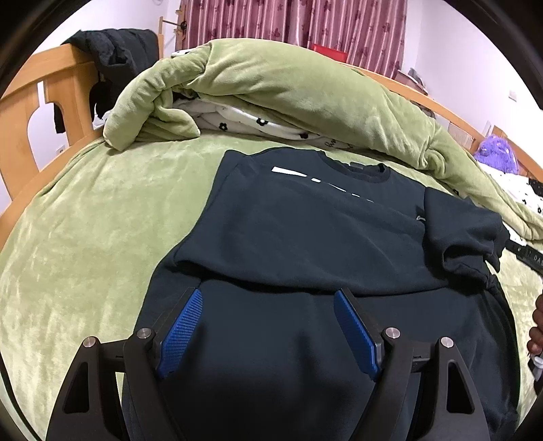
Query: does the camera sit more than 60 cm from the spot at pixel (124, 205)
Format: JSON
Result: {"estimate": false}
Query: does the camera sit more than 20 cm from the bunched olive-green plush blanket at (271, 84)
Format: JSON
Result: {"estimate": true}
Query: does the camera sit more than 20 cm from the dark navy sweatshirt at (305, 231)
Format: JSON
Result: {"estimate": true}
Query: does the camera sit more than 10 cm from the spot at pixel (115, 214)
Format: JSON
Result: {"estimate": true}
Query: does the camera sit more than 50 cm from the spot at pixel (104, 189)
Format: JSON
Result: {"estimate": false}
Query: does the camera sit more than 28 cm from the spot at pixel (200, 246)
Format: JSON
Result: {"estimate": false}
